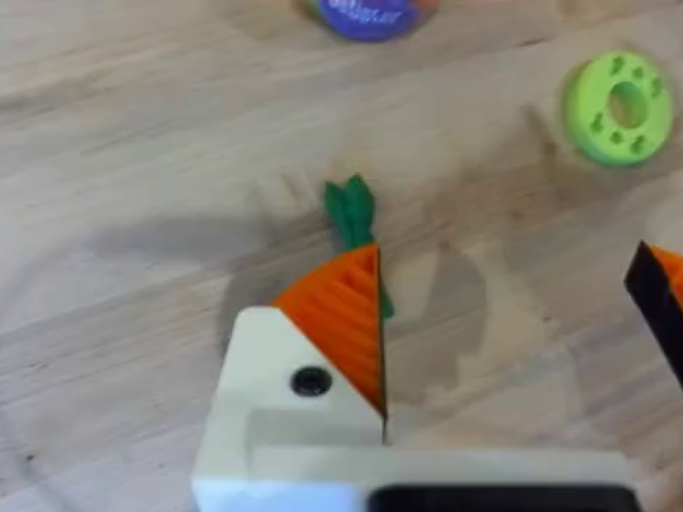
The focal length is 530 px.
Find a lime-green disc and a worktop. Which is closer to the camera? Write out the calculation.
Lime-green disc: at (618, 105), depth: about 46.2 cm
Worktop: at (94, 219), depth: about 34.1 cm
Depths: 34.1 < 46.2
Closer: worktop
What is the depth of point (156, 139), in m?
0.361
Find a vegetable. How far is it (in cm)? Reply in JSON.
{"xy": [350, 212], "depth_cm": 37.6}
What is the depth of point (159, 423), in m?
0.331
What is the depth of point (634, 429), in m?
0.427
